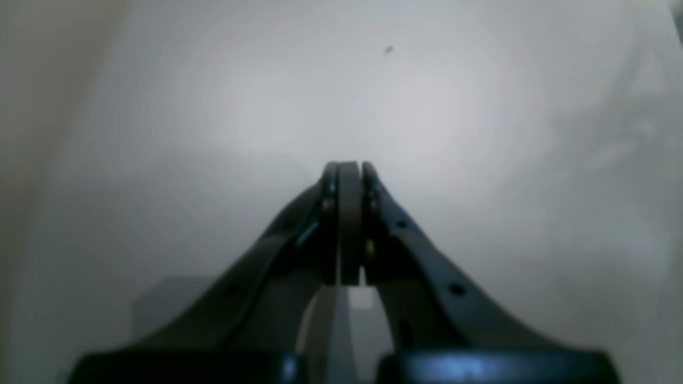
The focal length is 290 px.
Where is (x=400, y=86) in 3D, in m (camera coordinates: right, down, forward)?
(0.025, -0.050, 0.133)

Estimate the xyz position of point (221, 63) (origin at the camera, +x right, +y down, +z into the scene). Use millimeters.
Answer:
(-58, -61, 133)

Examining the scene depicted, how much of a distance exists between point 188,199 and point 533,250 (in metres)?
0.15

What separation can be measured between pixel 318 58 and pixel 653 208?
16.7cm

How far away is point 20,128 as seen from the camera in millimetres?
131

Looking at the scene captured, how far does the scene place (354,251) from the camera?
0.10 metres

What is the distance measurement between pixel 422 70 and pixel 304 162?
69mm

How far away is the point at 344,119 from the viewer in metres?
0.13

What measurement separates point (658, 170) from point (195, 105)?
8.43 inches

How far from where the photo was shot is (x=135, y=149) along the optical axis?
130mm

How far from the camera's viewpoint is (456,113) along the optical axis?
13.2 cm

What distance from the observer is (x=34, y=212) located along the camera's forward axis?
128 millimetres

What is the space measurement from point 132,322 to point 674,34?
0.28 metres

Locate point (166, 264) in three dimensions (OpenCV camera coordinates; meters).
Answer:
(-0.080, 0.030, 0.127)

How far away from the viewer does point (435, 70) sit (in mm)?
133

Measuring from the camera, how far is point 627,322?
0.13 metres

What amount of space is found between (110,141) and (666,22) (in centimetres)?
26.9

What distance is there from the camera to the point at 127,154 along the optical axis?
130mm
